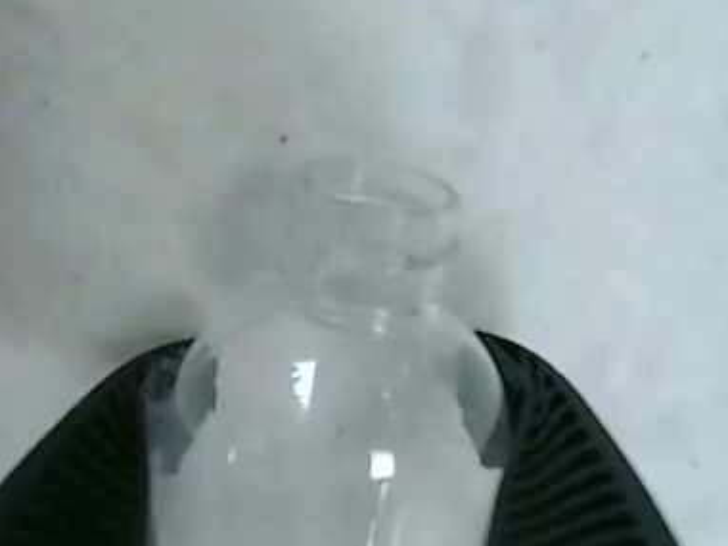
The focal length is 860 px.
Compute the depth of the point at (18,204) in camera coordinates. Report lengths in centimetres. Number only.

13.7

How far is the point at (144,384) from me, looking through this camera in centimetres? Number only.

12.3

Depth estimate for the point at (363,4), please. Report lengths in centimetres. Number only.

12.6

Work out how far the point at (96,10) is from the camera's viewpoint. Report lengths in centimetres. Number only.

12.6

does the point at (68,257) sit further than 10 cm away from the lens
True or false?

true

